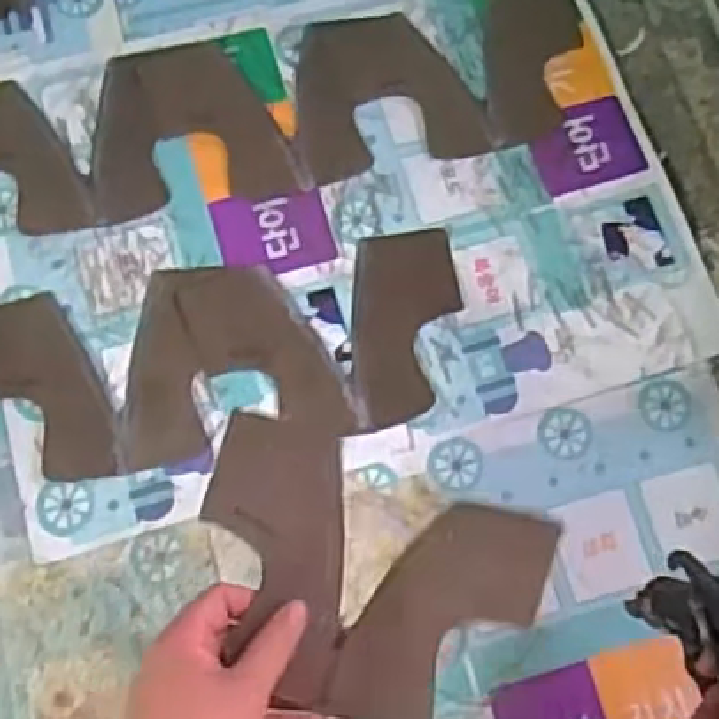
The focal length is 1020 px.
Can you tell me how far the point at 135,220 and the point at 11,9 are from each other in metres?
0.22

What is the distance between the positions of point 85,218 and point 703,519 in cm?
50.0

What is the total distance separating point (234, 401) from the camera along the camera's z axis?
0.73 m

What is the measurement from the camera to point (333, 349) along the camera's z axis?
2.446ft

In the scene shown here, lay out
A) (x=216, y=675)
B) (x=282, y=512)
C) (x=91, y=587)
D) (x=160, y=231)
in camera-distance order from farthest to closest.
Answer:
(x=160, y=231), (x=91, y=587), (x=282, y=512), (x=216, y=675)

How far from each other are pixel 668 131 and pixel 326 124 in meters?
0.27

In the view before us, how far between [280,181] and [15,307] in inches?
8.47

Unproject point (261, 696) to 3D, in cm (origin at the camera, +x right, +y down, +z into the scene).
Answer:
(-4.7, 16.0, 50.3)

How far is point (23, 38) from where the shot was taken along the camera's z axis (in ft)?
2.71

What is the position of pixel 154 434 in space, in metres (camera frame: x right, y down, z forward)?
(-0.142, 0.052, 0.722)

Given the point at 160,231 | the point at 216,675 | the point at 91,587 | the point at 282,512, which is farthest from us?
the point at 160,231

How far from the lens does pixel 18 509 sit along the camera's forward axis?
0.71 meters

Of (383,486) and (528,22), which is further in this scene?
(528,22)

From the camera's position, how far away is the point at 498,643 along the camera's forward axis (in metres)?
0.69

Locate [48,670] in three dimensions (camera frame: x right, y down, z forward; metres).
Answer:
(-0.201, 0.200, 0.685)

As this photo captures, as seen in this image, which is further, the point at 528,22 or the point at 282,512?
the point at 528,22

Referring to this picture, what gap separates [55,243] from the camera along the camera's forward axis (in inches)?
30.16

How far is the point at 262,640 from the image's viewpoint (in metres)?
0.54

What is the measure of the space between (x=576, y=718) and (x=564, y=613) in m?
0.07

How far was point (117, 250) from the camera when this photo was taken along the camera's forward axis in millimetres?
764

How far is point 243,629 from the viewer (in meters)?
0.54

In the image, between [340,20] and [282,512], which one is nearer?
[282,512]

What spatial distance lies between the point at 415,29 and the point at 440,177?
0.453 feet
